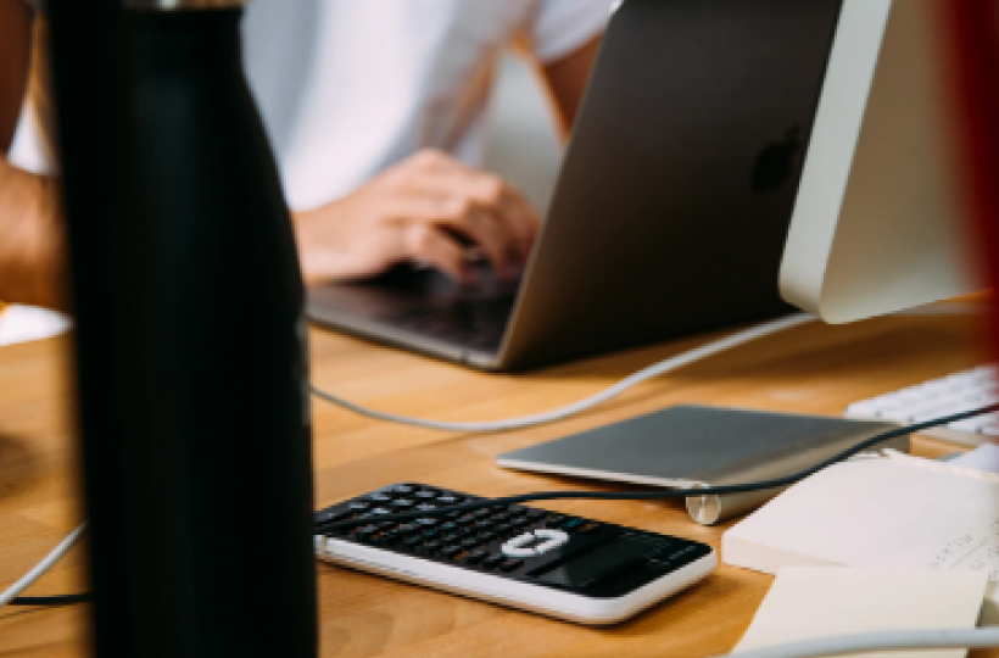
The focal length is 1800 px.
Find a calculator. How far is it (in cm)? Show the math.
Location: (513, 552)
Opposite edges: (316, 519), (707, 574)
Span in the image = √((707 − 316)² + (574 − 519)²) = 395 px
Real span ≈ 14.5 cm
Depth = focal length × real span / span in the image = 1800 × 14.5 / 395 = 66.1 cm
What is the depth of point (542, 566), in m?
0.651
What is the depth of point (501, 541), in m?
0.670
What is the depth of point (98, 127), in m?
0.482
